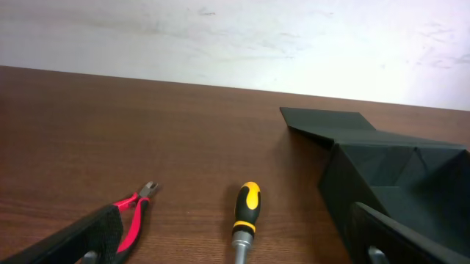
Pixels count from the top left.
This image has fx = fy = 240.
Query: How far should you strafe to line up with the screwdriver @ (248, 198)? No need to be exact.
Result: My estimate is 16 mm right.
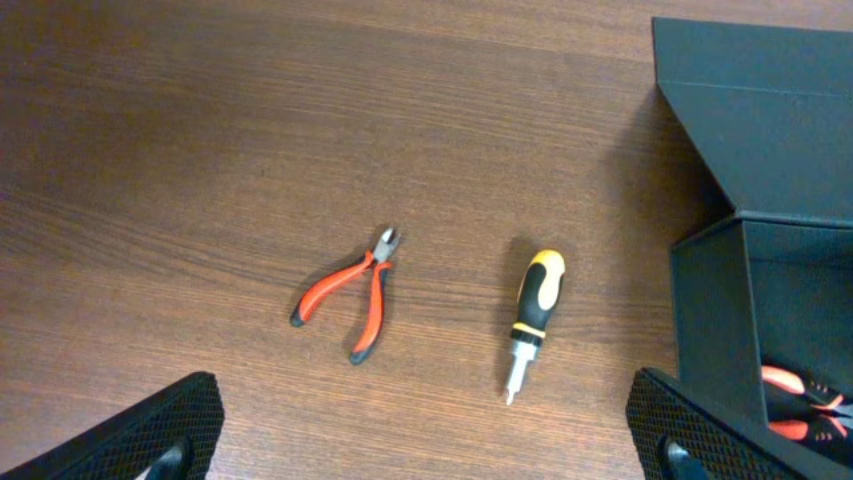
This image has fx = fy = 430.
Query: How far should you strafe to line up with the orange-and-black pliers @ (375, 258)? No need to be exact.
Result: My estimate is 41 mm left.
